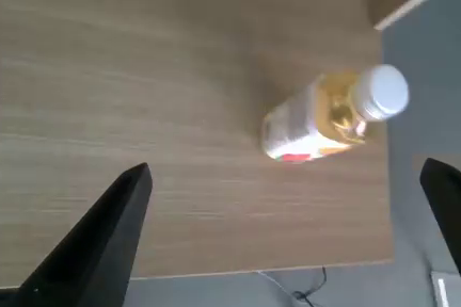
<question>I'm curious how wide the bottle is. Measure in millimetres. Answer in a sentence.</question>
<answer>I'd estimate 69 millimeters.</answer>
